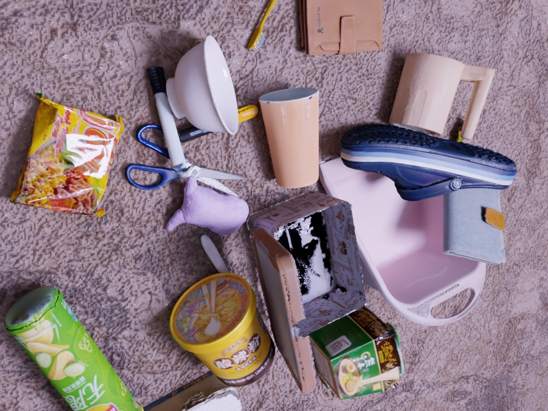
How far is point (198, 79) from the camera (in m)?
0.609
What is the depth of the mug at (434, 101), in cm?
78.9
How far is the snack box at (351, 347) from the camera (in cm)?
82.7
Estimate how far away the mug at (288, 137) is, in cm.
71.9
